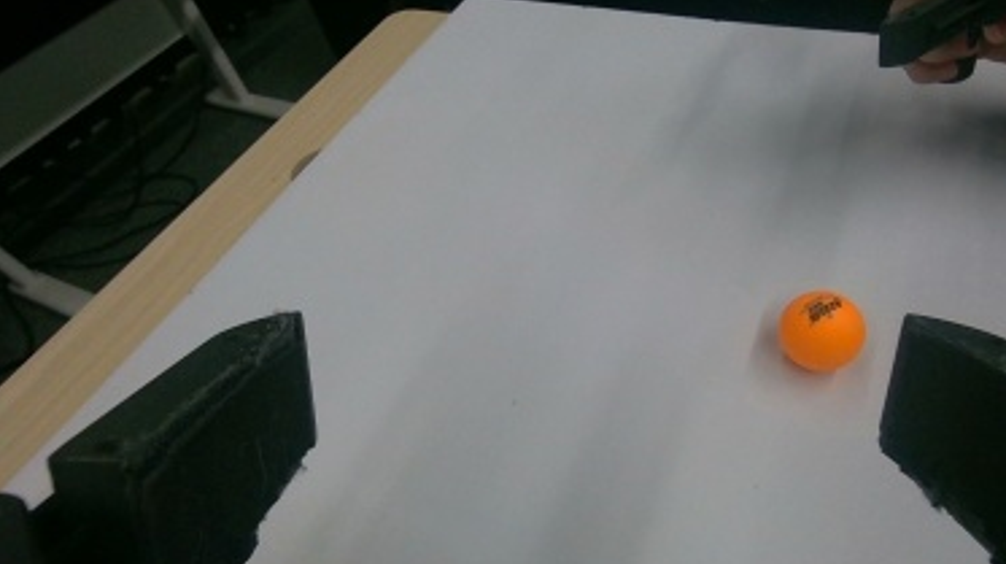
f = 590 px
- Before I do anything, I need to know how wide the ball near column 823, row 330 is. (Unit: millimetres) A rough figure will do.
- 40 millimeters
